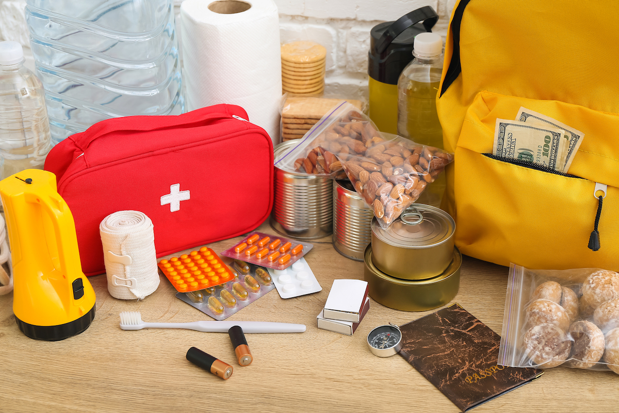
In this image, the spot at pixel (261, 105) is behind the toothbrush @ (210, 326) by roughly 0.20 metres.
The Euclidean distance from the small water bottle @ (423, 103) to the tin can @ (301, 202) measures 0.19 metres.
The red first aid kit appears at a camera distance of 0.93 metres.
